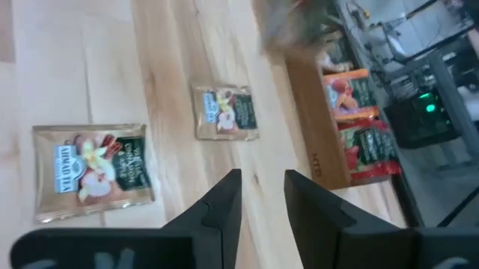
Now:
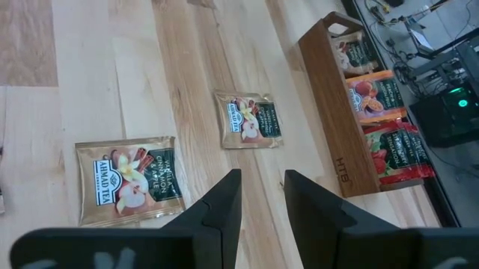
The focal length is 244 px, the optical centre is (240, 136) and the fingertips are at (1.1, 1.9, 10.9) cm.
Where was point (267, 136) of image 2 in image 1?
[243, 128]
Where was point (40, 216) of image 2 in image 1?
out of view
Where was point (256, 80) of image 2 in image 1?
[234, 71]
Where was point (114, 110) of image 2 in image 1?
[80, 94]
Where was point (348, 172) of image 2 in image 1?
[321, 168]
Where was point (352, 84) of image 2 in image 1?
[329, 81]
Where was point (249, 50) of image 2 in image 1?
[229, 40]
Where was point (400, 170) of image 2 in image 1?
[370, 167]
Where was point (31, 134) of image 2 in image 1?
out of view
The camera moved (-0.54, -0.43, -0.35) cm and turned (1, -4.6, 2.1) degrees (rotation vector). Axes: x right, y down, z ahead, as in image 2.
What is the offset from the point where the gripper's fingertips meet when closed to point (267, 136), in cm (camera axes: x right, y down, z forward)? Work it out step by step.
Same point in image 1: (243, 128)
Lens distortion: small
Without the rotation = (243, 128) rotated by (-1, 4.6, -2.1) degrees = (262, 132)
Shift in x = 262 - 267 = -5 px, too small to triangulate
Estimated depth ≈ 27.7 cm
Right of the camera = (x - centre x) × depth / focal length = (267 - 240) × 27.7 / 244 = 3.1 cm
Down from the camera = (y - centre y) × depth / focal length = (136 - 136) × 27.7 / 244 = 0.0 cm
From the fingertips = (right, down, depth) - fingertips = (3.1, 0.0, 27.7) - (1.1, 1.9, 10.9) = (2.0, -1.9, 16.8) cm
If I closed now, would that point be between the fingertips? no
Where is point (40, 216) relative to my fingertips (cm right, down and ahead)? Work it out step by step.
Same point in image 1: out of view, so can't triangulate
Estimated depth ≈ 15.7 cm
Right of the camera = (x - centre x) × depth / focal length = (40 - 240) × 15.7 / 244 = -12.9 cm
Down from the camera = (y - centre y) × depth / focal length = (216 - 136) × 15.7 / 244 = 5.1 cm
From the fingertips = (right, down, depth) - fingertips = (-12.9, 5.1, 15.7) - (1.1, 1.9, 10.9) = (-14.0, 3.2, 4.8) cm
If I closed now, would that point be between the fingertips? no
